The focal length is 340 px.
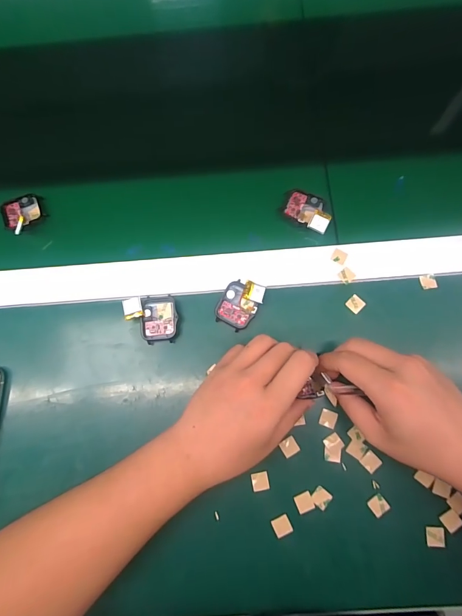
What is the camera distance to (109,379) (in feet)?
1.152

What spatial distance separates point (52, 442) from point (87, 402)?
1.96 inches

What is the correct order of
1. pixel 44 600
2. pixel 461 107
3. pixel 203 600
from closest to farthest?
pixel 44 600, pixel 203 600, pixel 461 107

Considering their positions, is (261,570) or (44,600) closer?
(44,600)

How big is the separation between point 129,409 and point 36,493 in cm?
11.7

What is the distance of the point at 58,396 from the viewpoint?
0.349m

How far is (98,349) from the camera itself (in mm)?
356

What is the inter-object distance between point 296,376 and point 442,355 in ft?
0.586

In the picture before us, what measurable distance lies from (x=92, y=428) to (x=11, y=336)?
130mm

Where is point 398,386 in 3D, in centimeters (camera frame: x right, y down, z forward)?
(12.1, 5.6, 24.9)

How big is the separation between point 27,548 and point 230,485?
0.167 meters

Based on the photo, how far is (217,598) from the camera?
0.312 m

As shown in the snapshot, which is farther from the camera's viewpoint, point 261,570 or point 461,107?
point 461,107

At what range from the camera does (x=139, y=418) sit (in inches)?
13.41

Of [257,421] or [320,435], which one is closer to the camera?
[257,421]

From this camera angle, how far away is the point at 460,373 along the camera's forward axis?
337 mm

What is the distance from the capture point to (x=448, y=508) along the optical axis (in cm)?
31.5

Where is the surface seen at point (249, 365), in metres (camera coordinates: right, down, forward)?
(0.015, 0.047, 0.284)

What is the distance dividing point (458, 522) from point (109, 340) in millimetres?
371

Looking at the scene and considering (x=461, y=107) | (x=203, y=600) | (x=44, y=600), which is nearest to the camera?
(x=44, y=600)

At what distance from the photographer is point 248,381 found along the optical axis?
0.896 ft

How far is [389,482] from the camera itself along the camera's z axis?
0.320 m

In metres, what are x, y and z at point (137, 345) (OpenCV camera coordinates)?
(-0.096, 0.038, 0.354)
